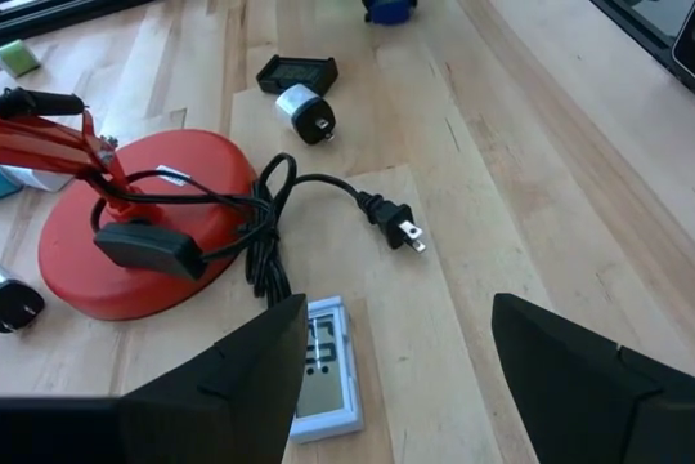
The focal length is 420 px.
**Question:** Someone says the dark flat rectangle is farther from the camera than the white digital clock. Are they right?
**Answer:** Yes.

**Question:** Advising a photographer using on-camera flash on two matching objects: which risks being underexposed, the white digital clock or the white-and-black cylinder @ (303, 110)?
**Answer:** The white-and-black cylinder.

